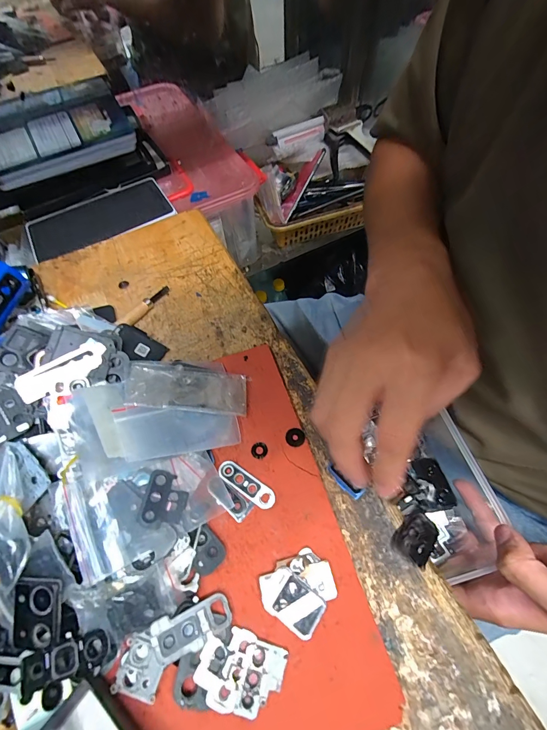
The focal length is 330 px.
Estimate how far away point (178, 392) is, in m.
0.25
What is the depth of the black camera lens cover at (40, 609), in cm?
19.1
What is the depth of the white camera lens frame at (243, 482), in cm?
23.8
